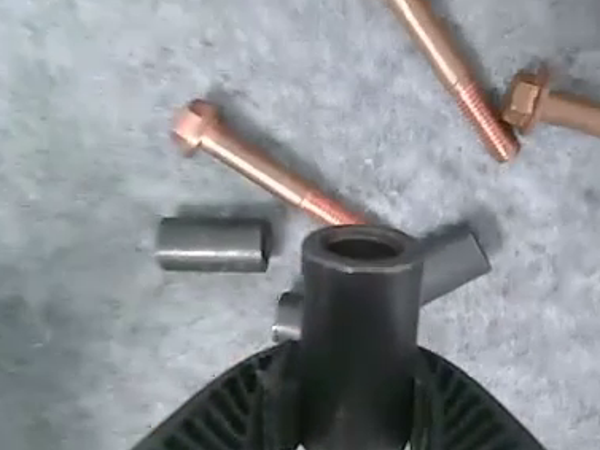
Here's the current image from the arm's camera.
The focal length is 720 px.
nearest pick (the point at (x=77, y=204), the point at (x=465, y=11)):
The point at (x=465, y=11).
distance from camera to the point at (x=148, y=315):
259 millimetres.
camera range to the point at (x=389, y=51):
227 millimetres.
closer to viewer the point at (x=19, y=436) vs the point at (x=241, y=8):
The point at (x=241, y=8).
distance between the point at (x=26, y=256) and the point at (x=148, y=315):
46 millimetres.
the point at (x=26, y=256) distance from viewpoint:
262 millimetres.
